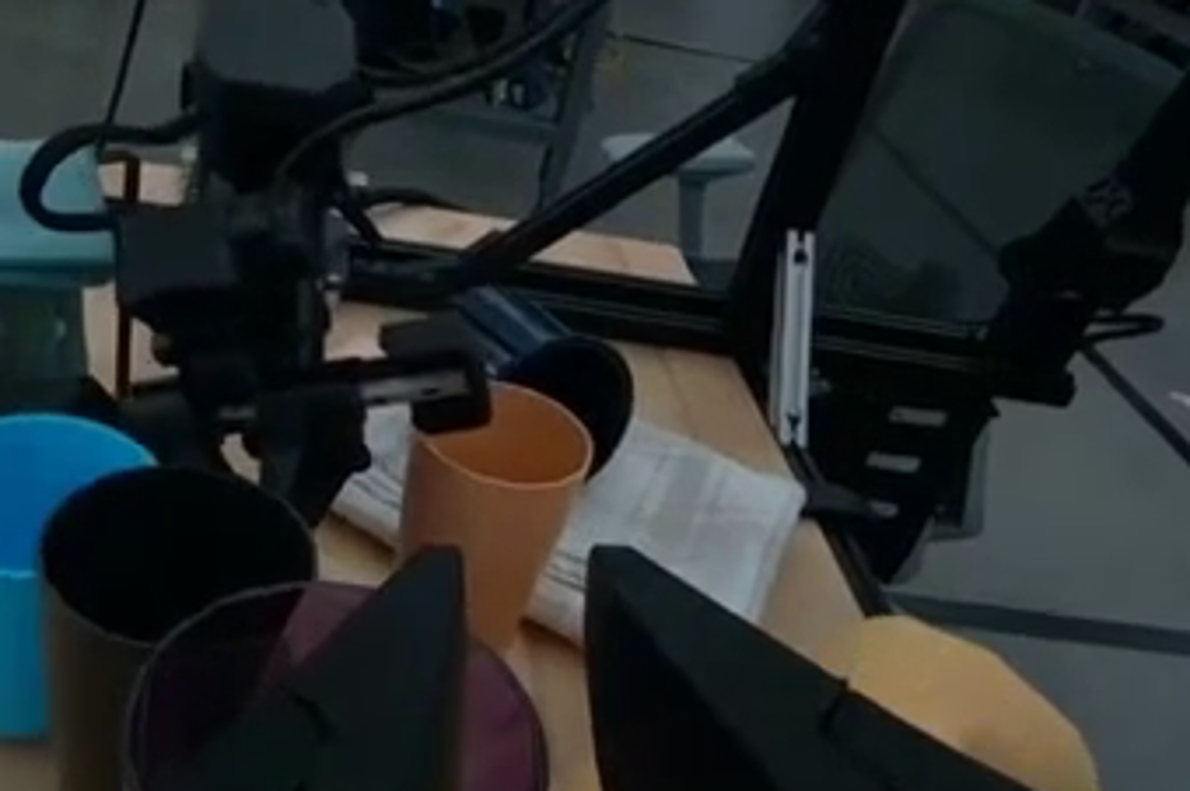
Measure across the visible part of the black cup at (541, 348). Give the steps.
Actual size ≈ 11.3 cm
Edges: (483, 288), (624, 434)
Apparent size = √((624 − 483)² + (434 − 288)²) = 203 px
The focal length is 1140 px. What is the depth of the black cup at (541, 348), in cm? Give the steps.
Depth = focal length × actual size / apparent size = 1140 × 11.3 / 203 = 63.5 cm
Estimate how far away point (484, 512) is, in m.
0.467
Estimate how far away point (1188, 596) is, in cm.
231.1
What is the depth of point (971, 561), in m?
2.266
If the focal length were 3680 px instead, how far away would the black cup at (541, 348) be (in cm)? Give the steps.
Depth = focal length × actual size / apparent size = 3680 × 11.3 / 203 = 204.8 cm
